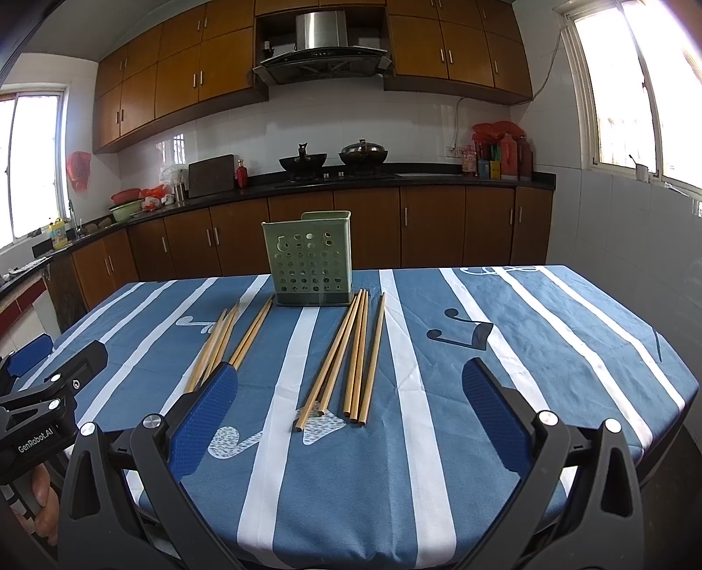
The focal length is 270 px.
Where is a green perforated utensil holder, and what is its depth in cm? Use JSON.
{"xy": [308, 250], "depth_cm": 39.8}
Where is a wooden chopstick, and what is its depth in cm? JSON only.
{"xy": [381, 309], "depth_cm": 41.2}
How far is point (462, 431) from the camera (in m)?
0.20
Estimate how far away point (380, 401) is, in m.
0.25
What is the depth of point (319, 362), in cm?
31.0
